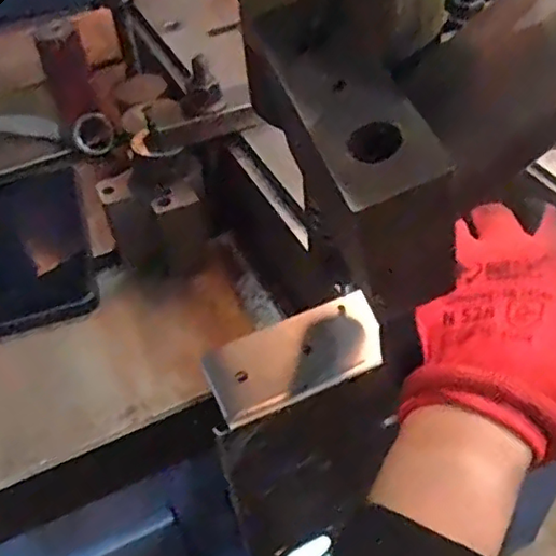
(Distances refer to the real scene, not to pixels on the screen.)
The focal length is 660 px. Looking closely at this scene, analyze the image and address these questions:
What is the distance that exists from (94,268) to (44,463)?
0.515 ft

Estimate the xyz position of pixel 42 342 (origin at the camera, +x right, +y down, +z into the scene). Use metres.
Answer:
(-0.161, 0.044, 0.450)

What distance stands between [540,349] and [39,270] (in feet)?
1.17

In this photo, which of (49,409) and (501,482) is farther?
(49,409)

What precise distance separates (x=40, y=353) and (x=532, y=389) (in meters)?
0.32

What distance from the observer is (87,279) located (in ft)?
1.58

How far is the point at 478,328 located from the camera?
0.29 m

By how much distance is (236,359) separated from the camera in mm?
318

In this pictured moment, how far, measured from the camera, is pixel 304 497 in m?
0.36

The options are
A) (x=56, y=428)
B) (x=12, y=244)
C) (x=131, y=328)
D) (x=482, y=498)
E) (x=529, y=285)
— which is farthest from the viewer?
(x=12, y=244)

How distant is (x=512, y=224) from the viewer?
0.32m

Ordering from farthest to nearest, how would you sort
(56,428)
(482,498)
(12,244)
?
(12,244) > (56,428) > (482,498)

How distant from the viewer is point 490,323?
285mm

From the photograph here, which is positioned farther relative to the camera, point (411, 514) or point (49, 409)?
point (49, 409)

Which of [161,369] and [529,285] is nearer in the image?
[529,285]

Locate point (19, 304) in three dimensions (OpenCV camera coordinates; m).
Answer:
(-0.185, 0.019, 0.472)

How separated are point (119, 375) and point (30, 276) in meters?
0.12

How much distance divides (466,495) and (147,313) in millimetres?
269

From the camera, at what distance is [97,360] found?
0.44 meters

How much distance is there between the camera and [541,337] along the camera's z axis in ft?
0.91

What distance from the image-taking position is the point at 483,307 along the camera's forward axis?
0.29 m

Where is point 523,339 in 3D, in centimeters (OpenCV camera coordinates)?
(10.2, 2.6, 27.8)
